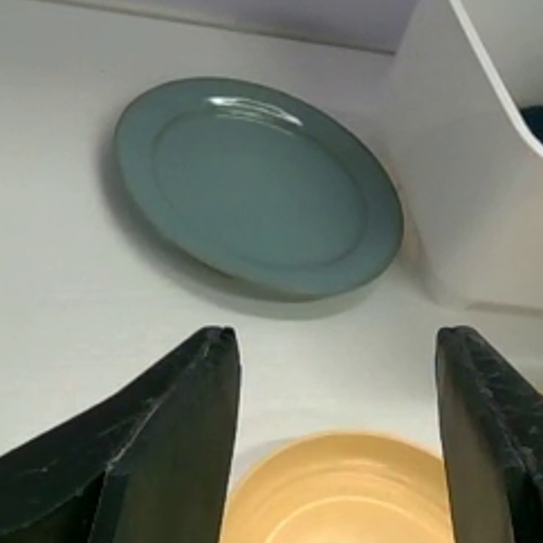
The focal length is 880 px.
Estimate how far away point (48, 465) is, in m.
0.086
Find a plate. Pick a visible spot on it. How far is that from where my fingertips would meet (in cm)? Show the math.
Where the fingertips would meet: at (332, 341), depth: about 14.9 cm
Plate: at (238, 171), depth: about 64.7 cm
Forward = object depth - fingertip depth = 64.7 - 14.9 = 49.8 cm
Right of the fingertips: about -8.9 cm
Down from the fingertips: about -7.1 cm
Total distance = sqrt(forward^2 + right^2 + down^2) = sqrt(49.8^2 + (-8.9)^2 + (-7.1)^2) = 51.1 cm
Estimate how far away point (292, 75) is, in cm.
78.1
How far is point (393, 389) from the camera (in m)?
0.575
